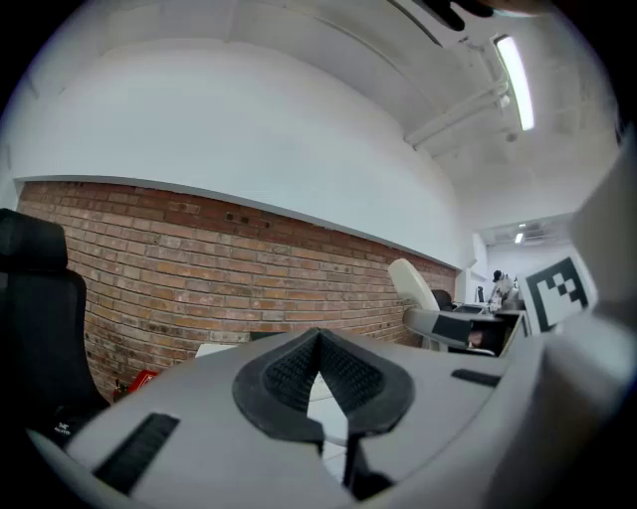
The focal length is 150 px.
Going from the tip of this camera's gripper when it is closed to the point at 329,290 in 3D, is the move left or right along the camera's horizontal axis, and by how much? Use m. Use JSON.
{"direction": "right", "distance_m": 0.060}

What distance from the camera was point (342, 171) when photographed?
86.4 centimetres

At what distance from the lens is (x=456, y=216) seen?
2077 mm

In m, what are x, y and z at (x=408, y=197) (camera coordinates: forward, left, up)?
(1.225, -0.833, 0.528)

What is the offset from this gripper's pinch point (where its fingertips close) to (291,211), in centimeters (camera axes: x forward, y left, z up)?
(58.4, 14.0, 25.8)

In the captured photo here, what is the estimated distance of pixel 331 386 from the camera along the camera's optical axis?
3.33 inches

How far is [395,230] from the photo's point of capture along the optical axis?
105.0 cm

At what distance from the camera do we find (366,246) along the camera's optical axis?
3.537 feet

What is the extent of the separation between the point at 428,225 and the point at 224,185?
1.771m

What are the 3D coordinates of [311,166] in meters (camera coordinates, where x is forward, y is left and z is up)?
(0.756, 0.042, 0.483)

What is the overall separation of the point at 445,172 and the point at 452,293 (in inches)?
88.68

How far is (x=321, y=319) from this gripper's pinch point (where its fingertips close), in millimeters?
815

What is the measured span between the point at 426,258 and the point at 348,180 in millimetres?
1201

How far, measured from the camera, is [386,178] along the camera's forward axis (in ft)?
3.574

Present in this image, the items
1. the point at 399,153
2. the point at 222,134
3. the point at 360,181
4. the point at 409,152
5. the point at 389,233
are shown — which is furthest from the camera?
the point at 409,152

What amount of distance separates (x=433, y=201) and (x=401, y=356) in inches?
84.52

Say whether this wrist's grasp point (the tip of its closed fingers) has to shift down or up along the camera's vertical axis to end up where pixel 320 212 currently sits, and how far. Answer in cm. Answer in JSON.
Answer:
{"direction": "up", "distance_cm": 26.9}

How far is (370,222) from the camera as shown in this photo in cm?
92.2

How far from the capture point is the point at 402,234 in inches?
42.98

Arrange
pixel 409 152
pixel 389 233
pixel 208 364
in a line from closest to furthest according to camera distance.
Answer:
pixel 208 364 → pixel 389 233 → pixel 409 152

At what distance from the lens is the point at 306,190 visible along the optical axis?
728 mm

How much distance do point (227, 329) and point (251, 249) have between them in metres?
0.415

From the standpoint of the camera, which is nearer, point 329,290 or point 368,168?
point 329,290

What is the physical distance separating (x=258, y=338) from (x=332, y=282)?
0.519 m

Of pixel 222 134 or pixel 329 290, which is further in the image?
pixel 329 290

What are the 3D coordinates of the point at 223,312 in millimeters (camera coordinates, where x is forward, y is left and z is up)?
(617, 452, -279)

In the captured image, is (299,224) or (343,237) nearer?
(299,224)
